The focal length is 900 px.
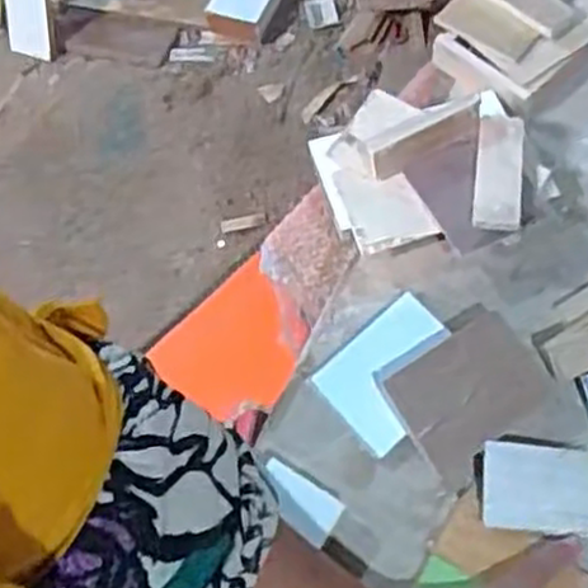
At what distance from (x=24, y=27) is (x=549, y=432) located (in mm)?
1381

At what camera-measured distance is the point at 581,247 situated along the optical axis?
1.960 ft

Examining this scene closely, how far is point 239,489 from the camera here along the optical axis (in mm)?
394

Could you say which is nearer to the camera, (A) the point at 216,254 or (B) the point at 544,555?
(B) the point at 544,555

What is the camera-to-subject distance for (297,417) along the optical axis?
56.2cm

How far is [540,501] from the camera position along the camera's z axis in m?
0.52

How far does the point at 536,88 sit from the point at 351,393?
0.855ft

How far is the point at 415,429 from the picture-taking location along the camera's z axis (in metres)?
0.54

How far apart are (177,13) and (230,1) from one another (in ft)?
0.35

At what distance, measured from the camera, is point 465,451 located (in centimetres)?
53.5

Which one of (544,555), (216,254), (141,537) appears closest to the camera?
(141,537)

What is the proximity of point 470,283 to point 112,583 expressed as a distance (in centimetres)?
33.4

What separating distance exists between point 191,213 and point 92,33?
435mm

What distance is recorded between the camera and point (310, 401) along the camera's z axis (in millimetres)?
563

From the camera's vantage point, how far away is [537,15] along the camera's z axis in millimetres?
639

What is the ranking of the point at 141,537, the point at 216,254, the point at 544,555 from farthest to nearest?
the point at 216,254 > the point at 544,555 > the point at 141,537

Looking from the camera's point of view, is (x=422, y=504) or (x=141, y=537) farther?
(x=422, y=504)

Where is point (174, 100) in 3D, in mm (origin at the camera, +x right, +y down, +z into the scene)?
(-213, -344, 1569)

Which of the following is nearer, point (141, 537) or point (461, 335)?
point (141, 537)

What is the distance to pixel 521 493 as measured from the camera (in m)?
0.53

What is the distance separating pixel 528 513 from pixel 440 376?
0.293 ft

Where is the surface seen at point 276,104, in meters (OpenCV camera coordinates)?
(-0.032, -0.341, 1.580)

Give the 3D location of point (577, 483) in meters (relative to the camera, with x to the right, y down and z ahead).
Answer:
(0.162, 0.106, 0.528)
